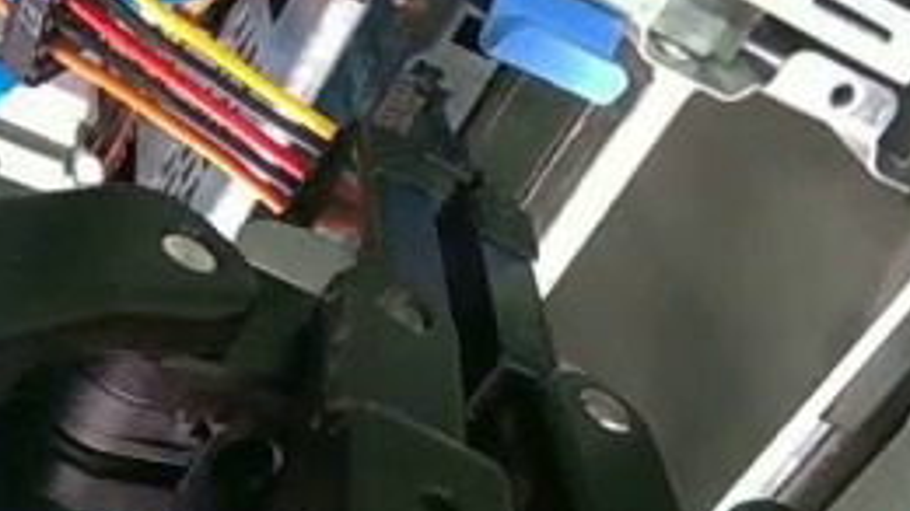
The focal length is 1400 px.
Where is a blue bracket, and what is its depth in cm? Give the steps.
Position in the image: (561, 33)
Edges: (488, 1), (629, 71)
Size in the image = √((629 - 488)² + (71 - 1)²) = 157 px
Physical size ≈ 1.8 cm
Distance from the camera = focal length · physical size / size in the image = 1400 · 1.8 / 157 = 16.1 cm
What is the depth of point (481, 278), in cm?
14.0
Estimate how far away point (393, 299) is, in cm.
12.4
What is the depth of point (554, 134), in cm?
17.2
